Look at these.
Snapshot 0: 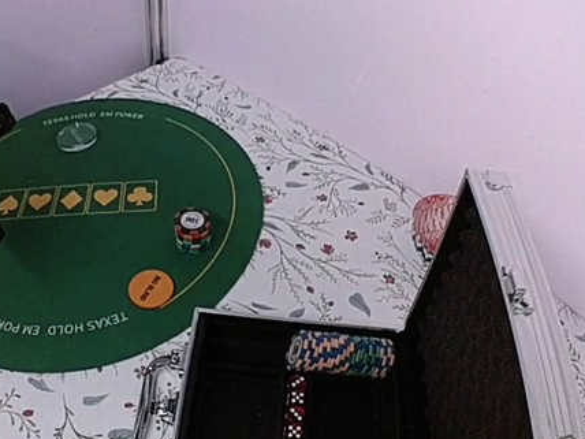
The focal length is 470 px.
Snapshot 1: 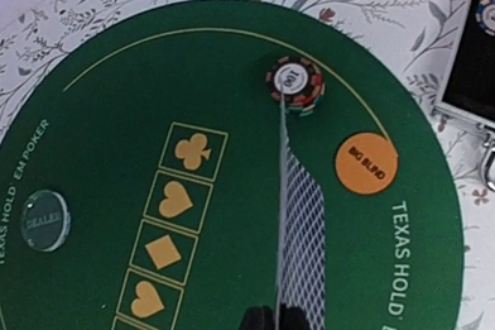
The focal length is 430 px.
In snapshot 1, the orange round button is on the right.
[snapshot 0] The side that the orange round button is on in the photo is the left.
